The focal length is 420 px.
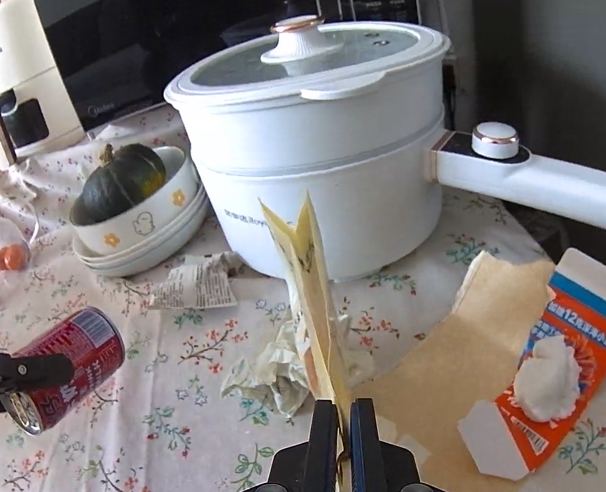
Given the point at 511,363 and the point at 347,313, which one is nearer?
the point at 511,363

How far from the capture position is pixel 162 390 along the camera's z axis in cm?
31.2

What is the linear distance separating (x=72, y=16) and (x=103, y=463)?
0.490 metres

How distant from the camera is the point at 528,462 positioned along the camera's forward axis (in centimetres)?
19.6

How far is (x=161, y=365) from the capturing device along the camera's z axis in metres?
0.333

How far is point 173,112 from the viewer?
543 mm

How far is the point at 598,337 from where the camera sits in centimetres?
22.3

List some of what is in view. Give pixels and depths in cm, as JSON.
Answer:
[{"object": "white pot", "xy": [321, 165], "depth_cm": 28.2}, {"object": "torn orange carton", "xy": [590, 323], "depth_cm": 22.8}, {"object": "yellow snack pouch", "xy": [313, 279], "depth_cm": 11.9}]

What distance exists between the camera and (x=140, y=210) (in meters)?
0.395

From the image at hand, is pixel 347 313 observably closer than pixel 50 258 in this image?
Yes

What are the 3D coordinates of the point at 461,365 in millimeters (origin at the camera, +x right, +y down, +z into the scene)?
(110, 82, 271)

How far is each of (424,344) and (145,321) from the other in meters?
0.253

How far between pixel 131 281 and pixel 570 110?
1.825ft

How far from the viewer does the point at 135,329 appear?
37.4cm

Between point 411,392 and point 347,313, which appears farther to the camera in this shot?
point 347,313

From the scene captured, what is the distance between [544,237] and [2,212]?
2.765ft

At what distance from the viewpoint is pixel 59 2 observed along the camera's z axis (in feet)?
1.295

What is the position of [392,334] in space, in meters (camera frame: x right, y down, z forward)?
(0.067, 0.066, 0.308)
